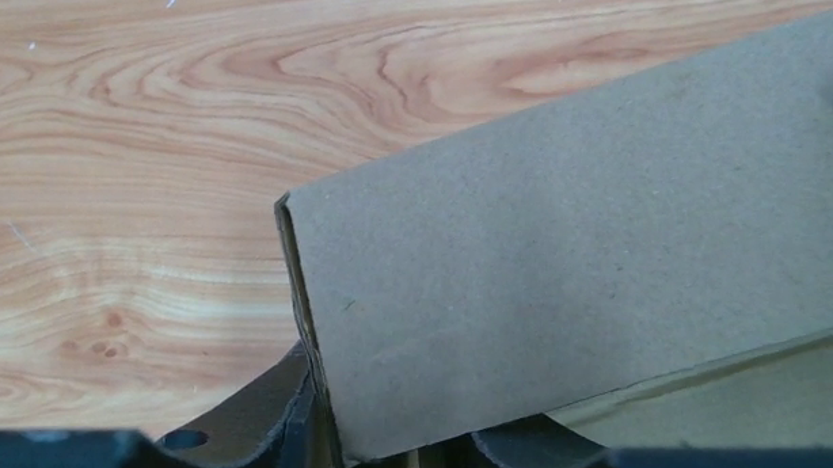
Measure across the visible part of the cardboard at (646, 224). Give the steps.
Real size ≈ 4.6 cm
Edge pixels: (601, 86), (694, 366)
Apparent size = √((694 - 601)² + (366 - 86)²) = 295 px
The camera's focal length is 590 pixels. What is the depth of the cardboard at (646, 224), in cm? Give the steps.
Depth = focal length × real size / apparent size = 590 × 4.6 / 295 = 9.2 cm
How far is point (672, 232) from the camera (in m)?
0.09
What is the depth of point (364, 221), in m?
0.10
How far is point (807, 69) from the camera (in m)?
0.09
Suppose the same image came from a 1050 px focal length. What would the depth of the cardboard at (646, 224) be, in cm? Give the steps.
Depth = focal length × real size / apparent size = 1050 × 4.6 / 295 = 16.4 cm
